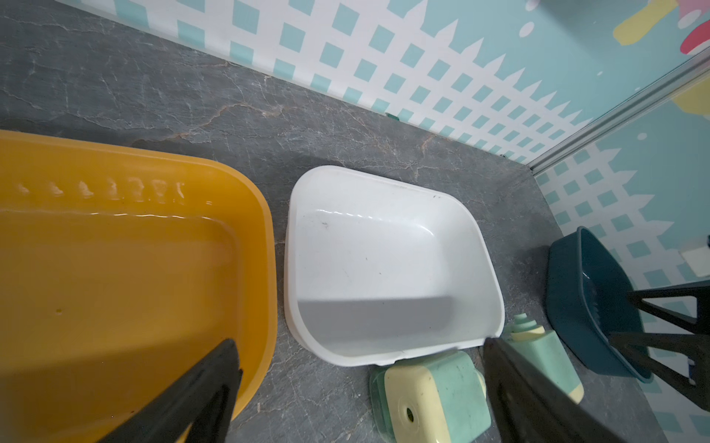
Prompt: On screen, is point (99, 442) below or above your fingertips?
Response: Below.

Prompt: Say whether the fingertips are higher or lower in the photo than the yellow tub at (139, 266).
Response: Lower.

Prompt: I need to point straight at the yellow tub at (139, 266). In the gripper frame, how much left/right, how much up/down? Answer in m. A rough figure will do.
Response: Left 0.17 metres / down 0.03 metres.

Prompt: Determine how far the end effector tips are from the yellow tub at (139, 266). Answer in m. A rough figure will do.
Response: 0.19 metres.

